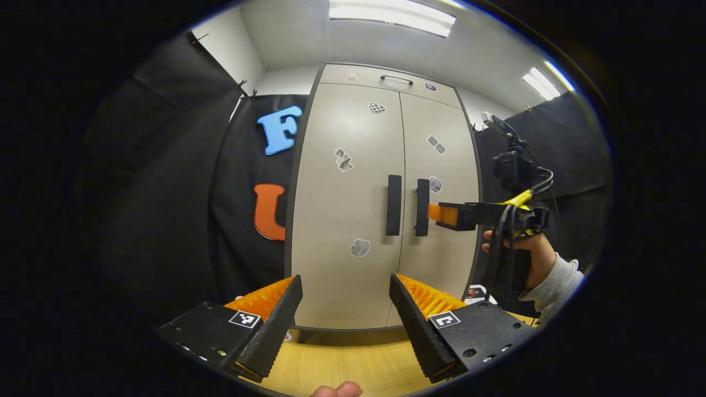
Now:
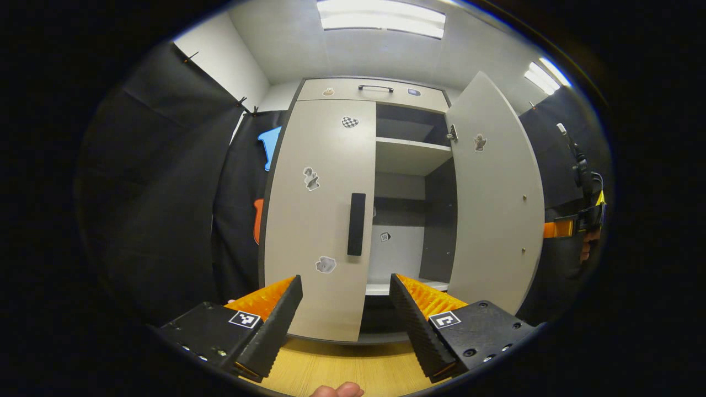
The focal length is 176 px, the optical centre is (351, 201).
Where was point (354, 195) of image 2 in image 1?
[390, 177]
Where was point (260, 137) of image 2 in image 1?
[260, 120]
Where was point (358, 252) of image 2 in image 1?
[396, 234]
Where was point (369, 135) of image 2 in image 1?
[396, 122]
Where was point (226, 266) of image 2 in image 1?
[225, 258]
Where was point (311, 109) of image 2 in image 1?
[337, 92]
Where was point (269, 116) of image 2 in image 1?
[269, 100]
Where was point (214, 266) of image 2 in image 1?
[211, 259]
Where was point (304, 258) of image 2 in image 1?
[338, 241]
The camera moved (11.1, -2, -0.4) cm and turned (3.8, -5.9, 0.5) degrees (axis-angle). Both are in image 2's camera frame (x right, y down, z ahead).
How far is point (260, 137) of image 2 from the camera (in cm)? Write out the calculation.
Match in image 1: (260, 120)
Lens distortion: too large to triangulate
Depth by eye ≈ 88.3 cm
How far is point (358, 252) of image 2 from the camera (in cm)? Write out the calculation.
Match in image 1: (396, 234)
Lens distortion: too large to triangulate
Depth by eye ≈ 33.0 cm
